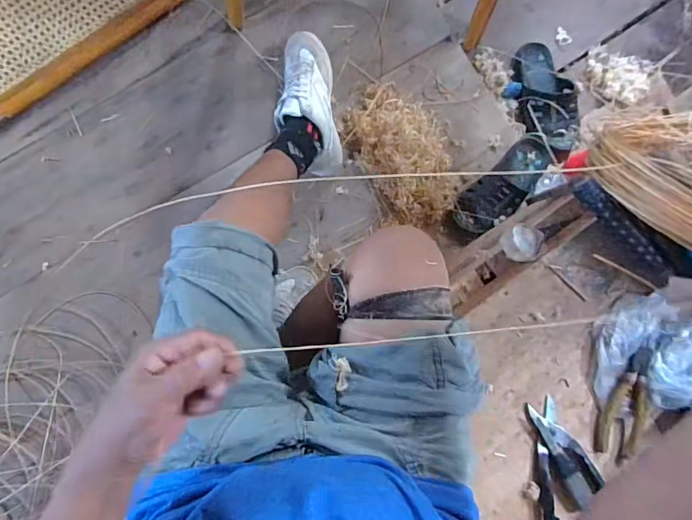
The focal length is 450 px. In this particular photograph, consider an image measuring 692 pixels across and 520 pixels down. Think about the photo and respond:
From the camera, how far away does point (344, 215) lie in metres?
0.892

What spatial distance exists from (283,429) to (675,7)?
1.272 meters

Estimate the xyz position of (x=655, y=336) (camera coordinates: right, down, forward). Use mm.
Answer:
(411, 101, 623)

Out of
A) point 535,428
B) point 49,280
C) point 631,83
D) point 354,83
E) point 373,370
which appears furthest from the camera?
point 631,83

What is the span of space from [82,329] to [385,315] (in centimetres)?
61.1

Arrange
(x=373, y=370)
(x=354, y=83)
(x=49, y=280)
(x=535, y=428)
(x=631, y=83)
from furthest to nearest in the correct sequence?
(x=631, y=83) → (x=354, y=83) → (x=49, y=280) → (x=535, y=428) → (x=373, y=370)

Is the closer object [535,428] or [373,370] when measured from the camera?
[373,370]

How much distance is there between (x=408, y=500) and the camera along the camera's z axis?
38.9 cm

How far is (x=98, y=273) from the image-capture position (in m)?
0.799

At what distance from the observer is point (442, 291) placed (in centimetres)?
51.5

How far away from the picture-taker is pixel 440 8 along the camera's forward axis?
95.5 cm

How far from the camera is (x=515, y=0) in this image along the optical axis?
3.235 ft

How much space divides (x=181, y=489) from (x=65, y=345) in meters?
0.517

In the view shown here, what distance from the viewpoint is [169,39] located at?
0.851 meters

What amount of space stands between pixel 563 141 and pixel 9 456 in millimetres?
1220

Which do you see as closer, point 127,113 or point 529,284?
point 529,284

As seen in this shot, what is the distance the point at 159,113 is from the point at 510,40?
75.7 centimetres

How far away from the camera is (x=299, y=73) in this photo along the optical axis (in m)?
0.796

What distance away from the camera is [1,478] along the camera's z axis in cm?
78.1

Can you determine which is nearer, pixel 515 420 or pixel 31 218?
pixel 515 420

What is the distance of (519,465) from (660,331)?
259 millimetres

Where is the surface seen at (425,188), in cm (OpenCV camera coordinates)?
(15.2, -13.9, 87.5)

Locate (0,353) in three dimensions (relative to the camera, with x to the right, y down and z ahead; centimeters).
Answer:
(-62.4, 16.8, 78.2)
